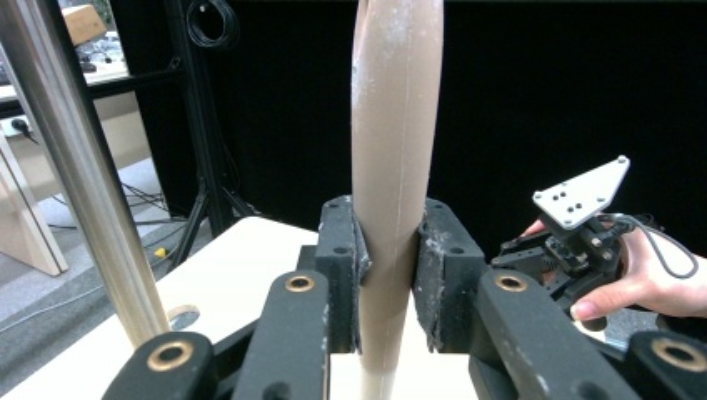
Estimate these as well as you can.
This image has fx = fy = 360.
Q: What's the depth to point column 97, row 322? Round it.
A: about 1.3 meters
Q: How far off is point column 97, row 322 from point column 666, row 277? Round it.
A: about 1.6 meters
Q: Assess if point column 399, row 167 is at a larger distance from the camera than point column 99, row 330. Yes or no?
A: no
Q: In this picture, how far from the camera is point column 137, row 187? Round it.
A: about 1.8 meters
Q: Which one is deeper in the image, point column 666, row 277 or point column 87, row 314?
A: point column 87, row 314
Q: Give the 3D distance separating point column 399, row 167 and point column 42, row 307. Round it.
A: about 1.8 meters
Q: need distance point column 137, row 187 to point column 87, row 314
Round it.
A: about 0.7 meters
